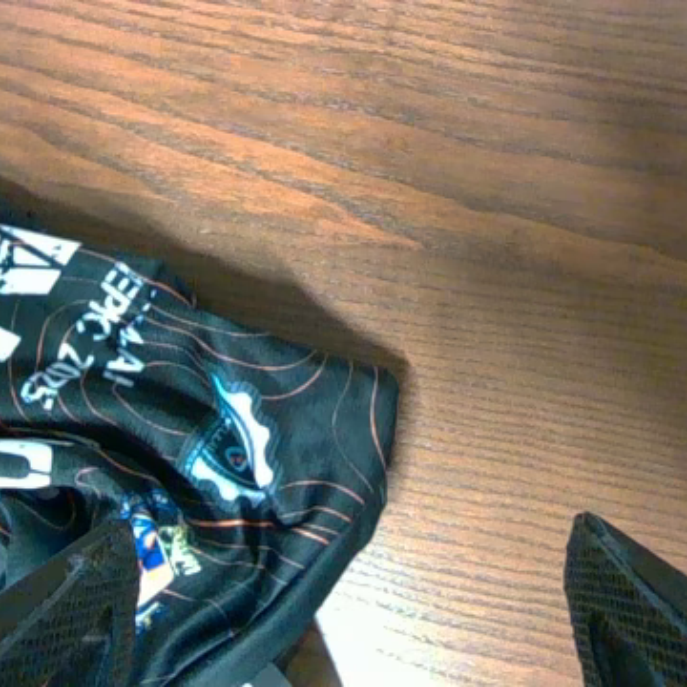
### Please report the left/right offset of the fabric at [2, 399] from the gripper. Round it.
12 cm left

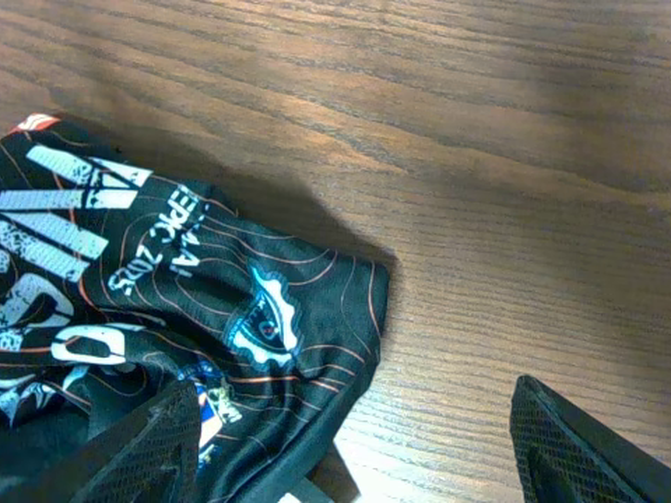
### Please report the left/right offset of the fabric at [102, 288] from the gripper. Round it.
12 cm left

